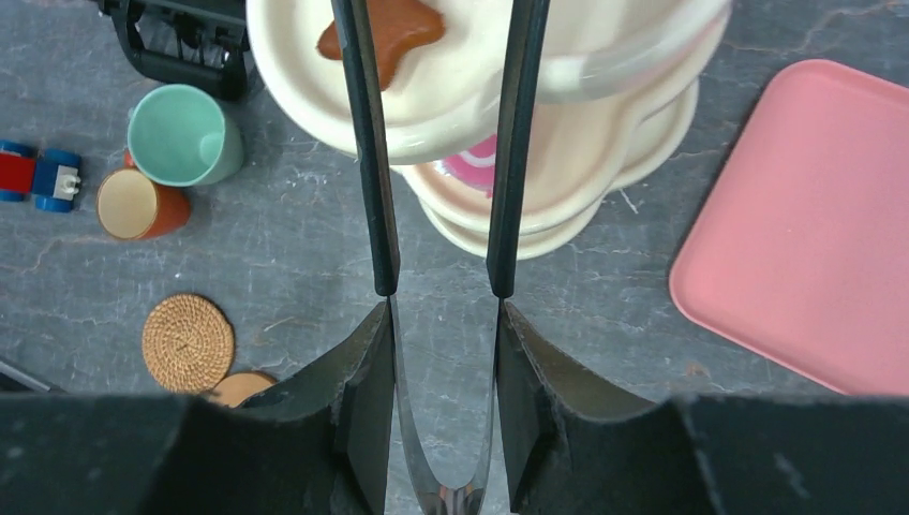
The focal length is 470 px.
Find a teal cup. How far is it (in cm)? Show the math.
Pixel: (184, 142)
Edge pixels: (127, 135), (240, 135)
Apparent size = 240 - 127 = 113 px
Real size ≈ 9.7 cm
Distance from the camera = focal length · real size / apparent size = 470 · 9.7 / 113 = 40.3 cm
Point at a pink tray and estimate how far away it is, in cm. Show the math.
Pixel: (790, 276)
Edge pixels: (789, 67), (789, 367)
Apparent size = 367 - 67 = 300 px
Real size ≈ 23.2 cm
Distance from the camera = focal length · real size / apparent size = 470 · 23.2 / 300 = 36.3 cm
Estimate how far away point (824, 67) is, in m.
0.349
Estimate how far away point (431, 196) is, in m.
0.272
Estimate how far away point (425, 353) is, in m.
0.410
